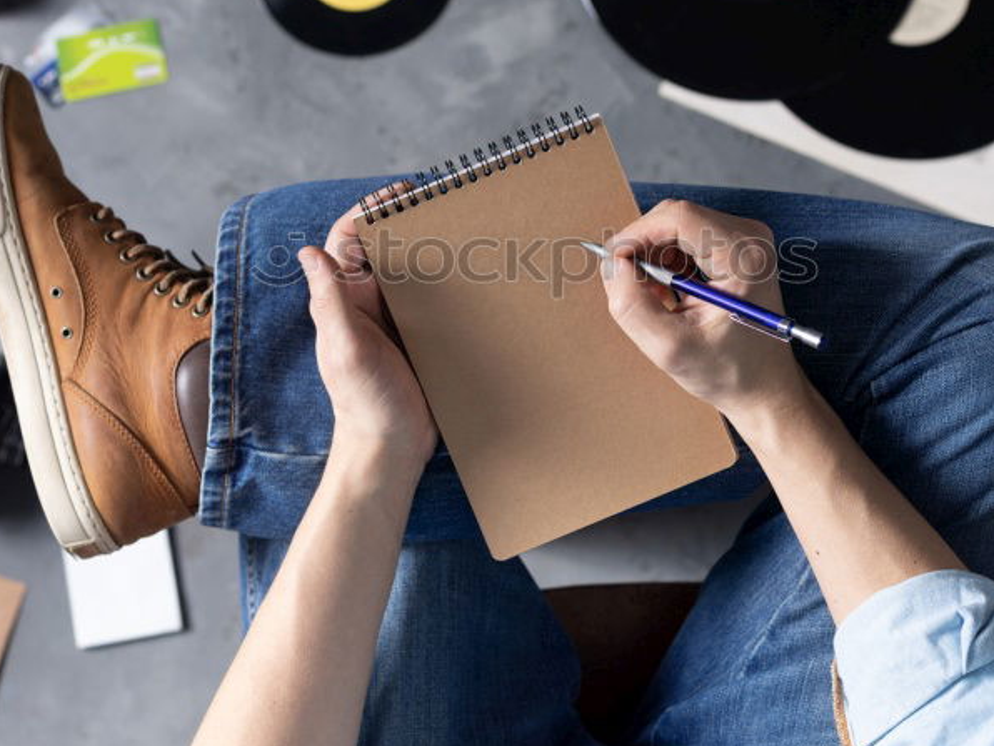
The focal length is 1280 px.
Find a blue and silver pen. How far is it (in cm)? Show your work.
Location: (726, 302)
Endpoints: (581, 242), (821, 342)
Size in the image = √((821 − 581)² + (342 − 242)²) = 260 px
Actual size ≈ 14.1 cm
Depth = focal length × actual size ÷ size in the image = 1280 × 14.1 ÷ 260 = 69.4 cm
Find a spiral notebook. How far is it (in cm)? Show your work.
Location: (534, 334)
Endpoints: (471, 154), (601, 518)
Size in the image = √((601 − 471)² + (518 − 154)²) = 387 px
Actual size ≈ 22.8 cm
Depth = focal length × actual size ÷ size in the image = 1280 × 22.8 ÷ 387 = 75.4 cm
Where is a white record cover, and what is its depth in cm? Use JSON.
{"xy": [969, 171], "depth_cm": 106.6}
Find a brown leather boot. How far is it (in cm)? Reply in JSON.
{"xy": [85, 329], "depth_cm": 85.7}
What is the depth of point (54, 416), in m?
0.855
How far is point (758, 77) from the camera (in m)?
1.061
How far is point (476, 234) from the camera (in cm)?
75.0
